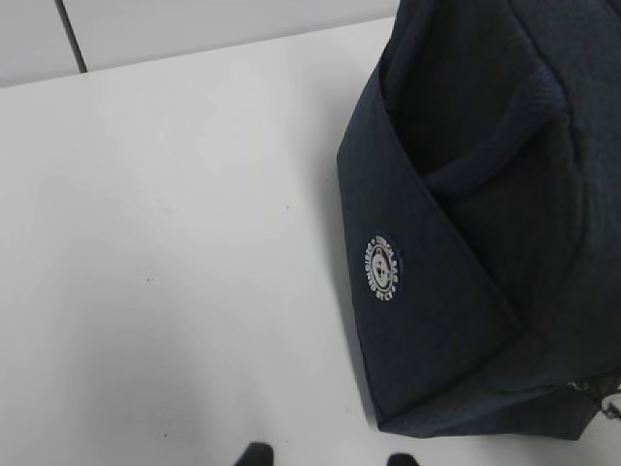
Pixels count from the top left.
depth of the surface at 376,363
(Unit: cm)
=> 26.7 centimetres
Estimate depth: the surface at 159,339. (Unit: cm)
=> 30.3 centimetres
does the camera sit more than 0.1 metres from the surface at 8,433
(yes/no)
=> yes
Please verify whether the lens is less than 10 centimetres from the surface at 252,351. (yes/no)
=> no
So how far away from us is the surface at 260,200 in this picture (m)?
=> 0.354 metres
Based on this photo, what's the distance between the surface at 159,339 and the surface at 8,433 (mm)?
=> 95 millimetres
